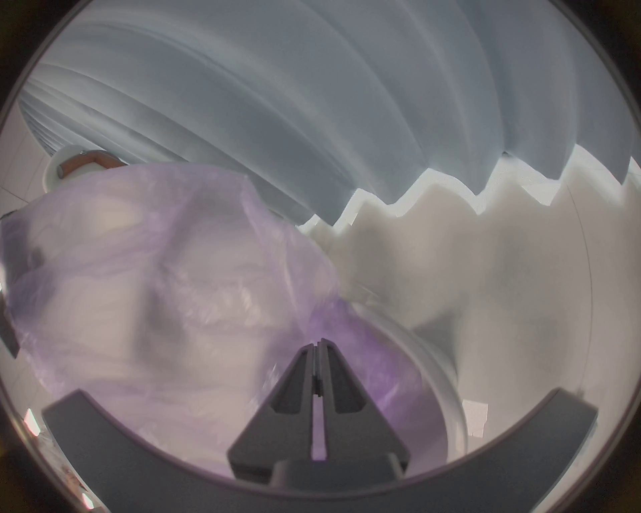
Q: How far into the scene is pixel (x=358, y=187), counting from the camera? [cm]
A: 50.1
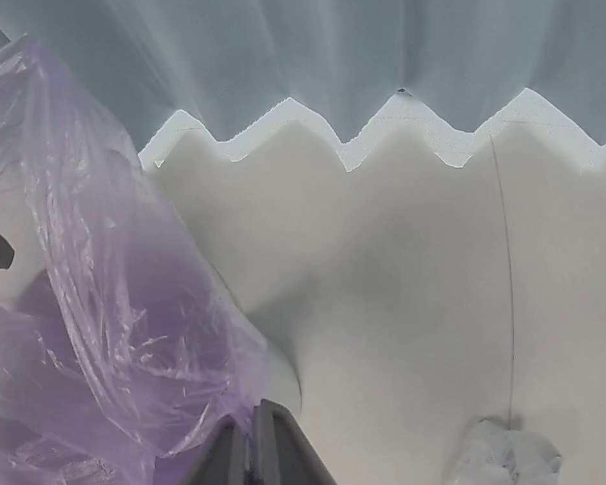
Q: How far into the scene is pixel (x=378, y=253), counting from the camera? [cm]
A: 41.8
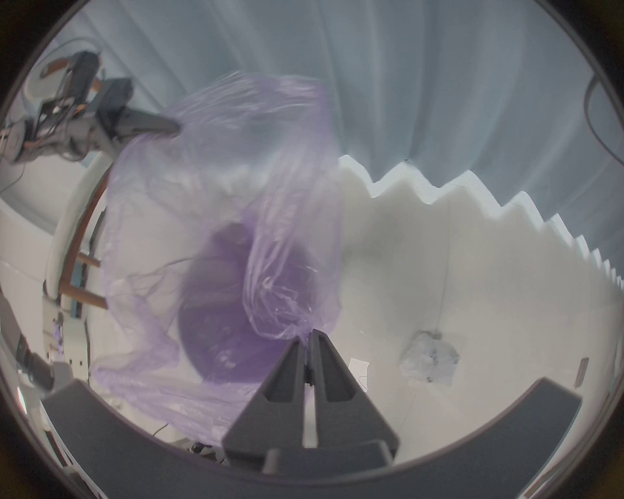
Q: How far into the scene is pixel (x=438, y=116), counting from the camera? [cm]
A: 23.1
